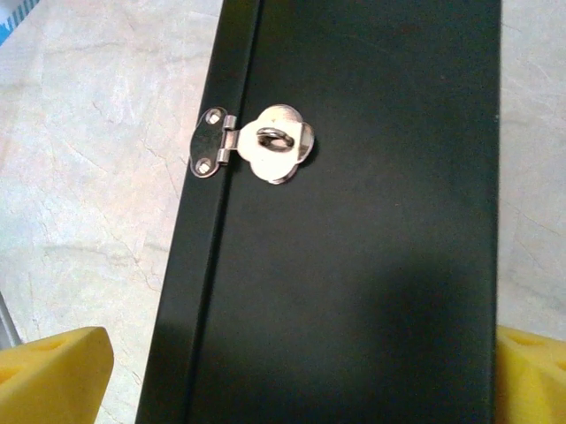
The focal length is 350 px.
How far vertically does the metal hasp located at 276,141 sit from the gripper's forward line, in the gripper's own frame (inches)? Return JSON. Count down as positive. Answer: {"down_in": -1.9}
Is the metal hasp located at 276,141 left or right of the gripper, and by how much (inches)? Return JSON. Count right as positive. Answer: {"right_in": -0.1}
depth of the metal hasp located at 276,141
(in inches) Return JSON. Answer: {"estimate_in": 3.8}
